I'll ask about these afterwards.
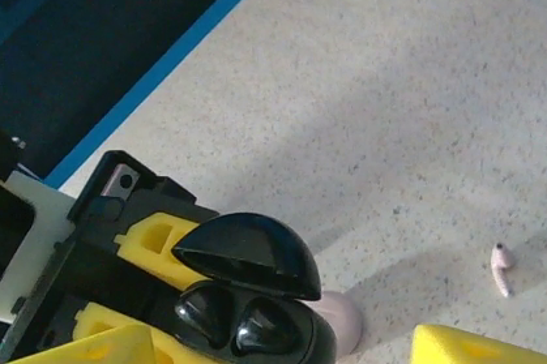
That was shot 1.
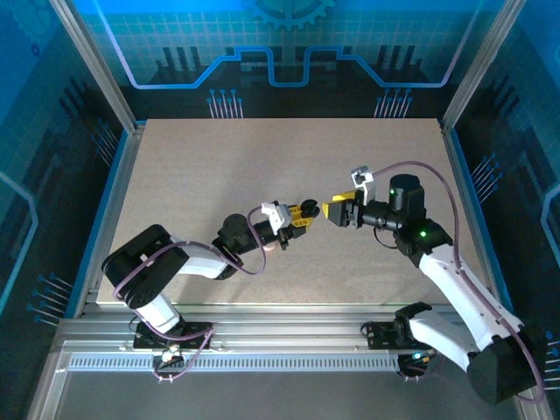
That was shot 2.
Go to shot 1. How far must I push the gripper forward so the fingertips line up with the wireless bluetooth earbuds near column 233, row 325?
4 cm
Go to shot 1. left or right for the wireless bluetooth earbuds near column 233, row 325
left
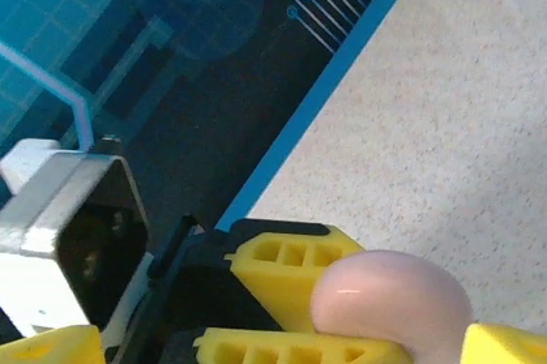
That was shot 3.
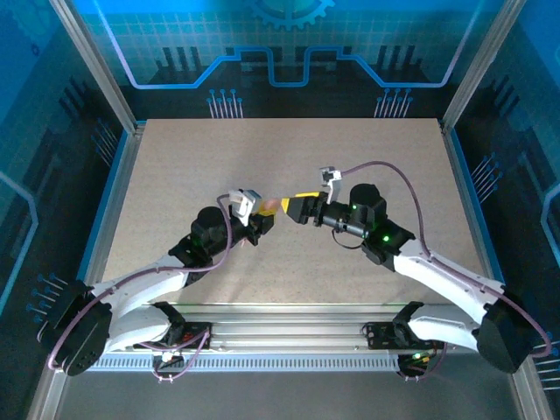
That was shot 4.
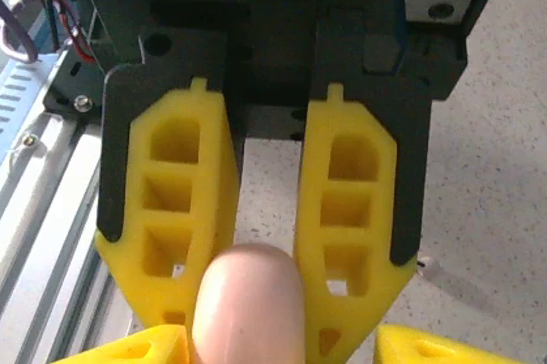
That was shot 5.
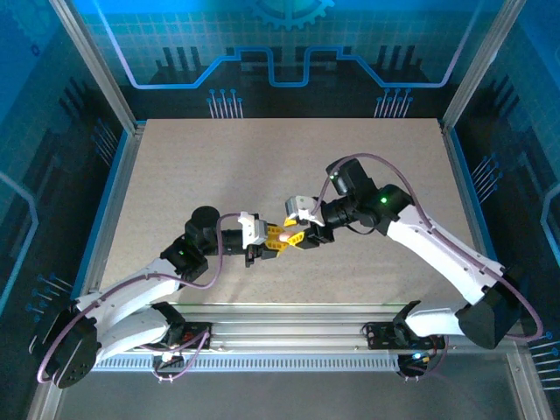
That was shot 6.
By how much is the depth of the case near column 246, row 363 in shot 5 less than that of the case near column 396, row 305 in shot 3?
6 cm
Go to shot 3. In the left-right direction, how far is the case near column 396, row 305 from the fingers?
3 cm right
